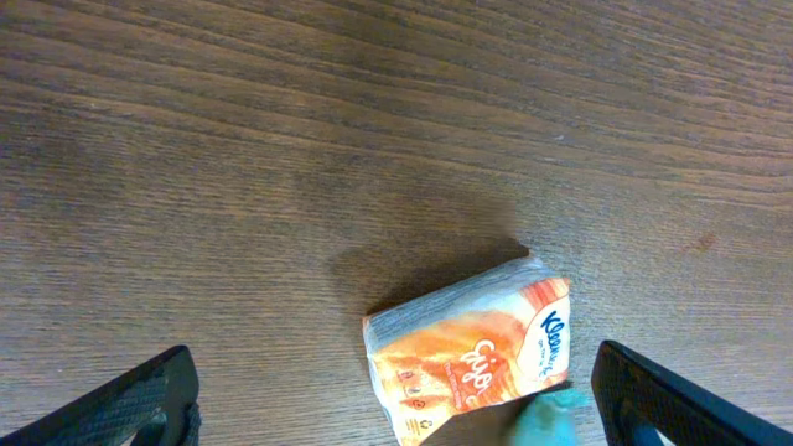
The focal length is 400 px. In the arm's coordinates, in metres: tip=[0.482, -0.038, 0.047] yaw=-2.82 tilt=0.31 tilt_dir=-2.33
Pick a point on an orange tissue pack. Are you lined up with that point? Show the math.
Orange tissue pack: pixel (471, 353)
Going straight down, the gripper lands at: (352, 271)
Error right in the image ≈ 0.036 m
Error up in the image ≈ -0.024 m
Image right, in the arm's axes = (cos(yaw), sin(yaw)) = (cos(-2.82), sin(-2.82)) = (-0.949, -0.316)
Image up, in the arm's axes = (-sin(yaw), cos(yaw)) = (0.316, -0.949)
Move = error right · image right + error up · image up = 0.036 · (-0.949, -0.316) + (-0.024) · (0.316, -0.949) = (-0.042, 0.011) m
New position = tip + move = (0.482, -0.038) + (-0.042, 0.011) = (0.440, -0.027) m
Distance to move = √((-0.042)² + 0.011²) = 0.043 m
Lined up (within 0.02 m)? 0.043 ≥ 0.02, so no
